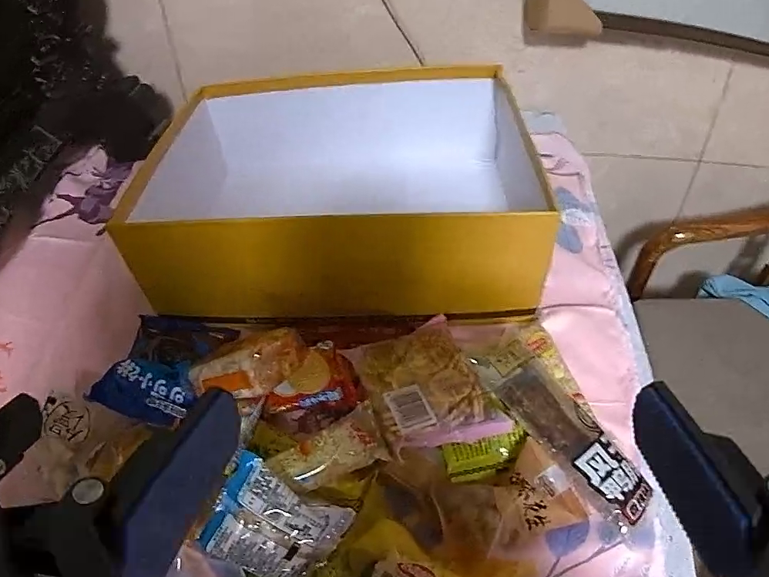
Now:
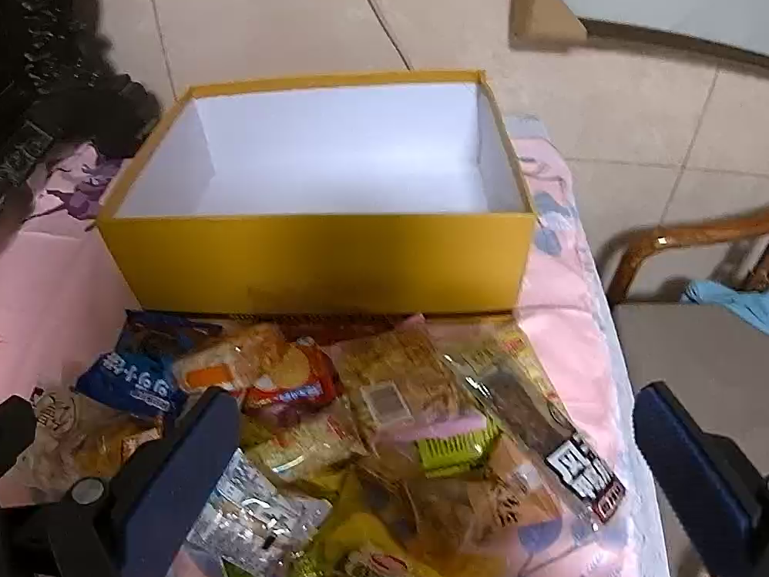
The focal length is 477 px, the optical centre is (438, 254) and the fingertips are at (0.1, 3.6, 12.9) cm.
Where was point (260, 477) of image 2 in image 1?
[282, 486]
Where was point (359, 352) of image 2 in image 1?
[381, 355]
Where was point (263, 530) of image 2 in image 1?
[285, 540]
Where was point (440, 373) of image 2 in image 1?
[464, 375]
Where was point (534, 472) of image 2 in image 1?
[561, 475]
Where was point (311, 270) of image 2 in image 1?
[329, 271]
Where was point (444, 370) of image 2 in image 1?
[468, 373]
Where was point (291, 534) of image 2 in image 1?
[315, 543]
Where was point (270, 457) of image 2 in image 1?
[291, 466]
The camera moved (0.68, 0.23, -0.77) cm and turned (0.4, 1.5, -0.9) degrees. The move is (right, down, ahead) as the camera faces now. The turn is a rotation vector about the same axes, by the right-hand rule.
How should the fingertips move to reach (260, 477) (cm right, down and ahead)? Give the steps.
Match in image 1: (282, 486)
Lens distortion: large, but it mostly cancels out here
With the camera's turn undone = (282, 486) rotated by (-0.4, -1.5, 0.9) degrees = (264, 490)
Shift in y = 490 - 477 = 13 px
Pixels from centre = 490 - 254 = 236 px
Depth = (focal length * move down - pixels from centre * move ahead) / shift = (477 * 0.23 - 236 * (-0.77)) / 13 = (109.71 - (-181.72)) / 13 = 291.43 / 13 = 22.4 cm
Right of the camera ~ -9.7 cm
Down from the camera ~ 12.0 cm
Offset = (right, down, depth) - fingertips = (-9.7, 12.0, 22.4) - (0.1, 3.6, 12.9) = (-9.8, 8.4, 9.5) cm
Between the fingers? no
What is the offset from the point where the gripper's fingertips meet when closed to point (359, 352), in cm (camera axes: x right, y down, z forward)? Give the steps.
Match in image 1: (381, 355)
Lens distortion: small
With the camera's turn undone = (381, 355) rotated by (-0.4, -1.5, 0.9) degrees = (367, 358)
Shift in x = 367 - 359 = 8 px, too small to triangulate
Depth ~ 32.0 cm
Right of the camera ~ -5.5 cm
Down from the camera ~ 6.8 cm
Offset = (right, down, depth) - fingertips = (-5.5, 6.8, 32.0) - (0.1, 3.6, 12.9) = (-5.6, 3.2, 19.1) cm
Between the fingers? no
